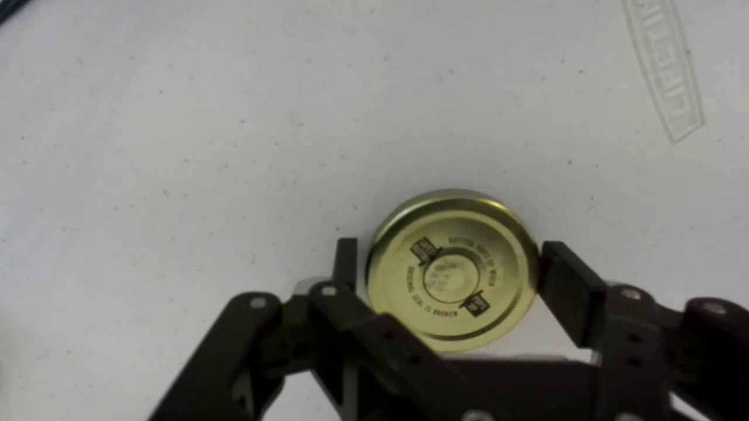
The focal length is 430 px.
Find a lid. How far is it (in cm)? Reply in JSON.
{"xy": [450, 275], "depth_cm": 16.0}
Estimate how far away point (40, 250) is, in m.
0.160
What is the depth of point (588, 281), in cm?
13.1
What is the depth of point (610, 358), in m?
0.087
